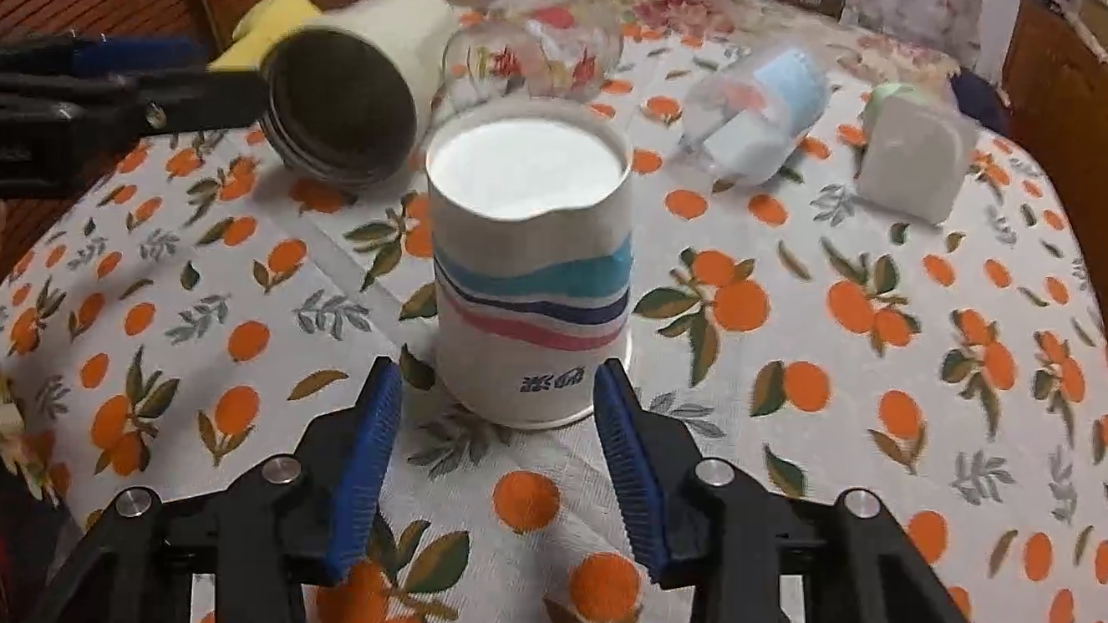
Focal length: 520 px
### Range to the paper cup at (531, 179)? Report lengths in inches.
4.8 in

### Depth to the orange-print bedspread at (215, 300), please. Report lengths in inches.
8.6 in

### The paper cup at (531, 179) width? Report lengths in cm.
5.1 cm

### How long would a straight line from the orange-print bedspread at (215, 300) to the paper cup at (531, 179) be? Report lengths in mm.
176 mm

